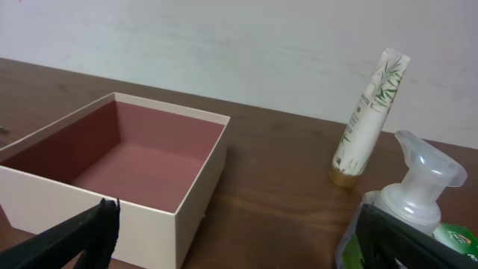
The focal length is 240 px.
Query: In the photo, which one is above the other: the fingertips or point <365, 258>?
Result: In the photo, the fingertips are above point <365, 258>.
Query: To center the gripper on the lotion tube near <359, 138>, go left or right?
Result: Right, that's it.
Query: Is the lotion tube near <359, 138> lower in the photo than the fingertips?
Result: No.
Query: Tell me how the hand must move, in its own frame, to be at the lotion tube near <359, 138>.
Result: Move the gripper 6.7 in to the right, 2.9 in down and 9.1 in forward.
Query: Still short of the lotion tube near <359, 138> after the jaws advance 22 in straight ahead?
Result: no
